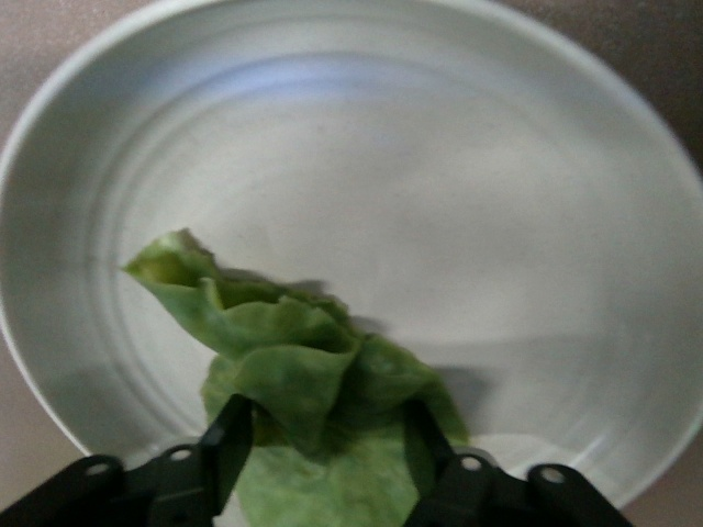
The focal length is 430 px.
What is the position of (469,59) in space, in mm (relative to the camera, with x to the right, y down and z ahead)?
(23, -42, 85)

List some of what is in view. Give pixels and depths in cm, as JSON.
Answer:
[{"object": "beige plate", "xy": [439, 165], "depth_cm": 10.4}, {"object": "lettuce", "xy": [298, 363], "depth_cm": 11.4}]

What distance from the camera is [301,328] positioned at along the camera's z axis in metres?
0.115

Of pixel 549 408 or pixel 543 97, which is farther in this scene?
pixel 549 408

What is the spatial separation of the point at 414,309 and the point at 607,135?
66 millimetres

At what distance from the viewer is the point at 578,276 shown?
0.367ft

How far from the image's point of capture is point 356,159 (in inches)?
4.17

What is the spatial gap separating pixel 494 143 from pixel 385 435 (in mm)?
92

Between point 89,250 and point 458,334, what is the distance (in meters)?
0.111

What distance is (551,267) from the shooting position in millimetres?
113

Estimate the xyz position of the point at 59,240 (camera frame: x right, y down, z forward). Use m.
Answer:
(-0.081, -0.007, 0.116)

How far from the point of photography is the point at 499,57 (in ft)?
0.273

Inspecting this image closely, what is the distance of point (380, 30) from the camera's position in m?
0.084

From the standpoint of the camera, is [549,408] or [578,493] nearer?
[578,493]

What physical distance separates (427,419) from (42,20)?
15.3 centimetres

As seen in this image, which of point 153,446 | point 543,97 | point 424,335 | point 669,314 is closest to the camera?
point 543,97

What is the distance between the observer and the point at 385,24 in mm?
83

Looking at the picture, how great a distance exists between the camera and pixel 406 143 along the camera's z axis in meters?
0.102
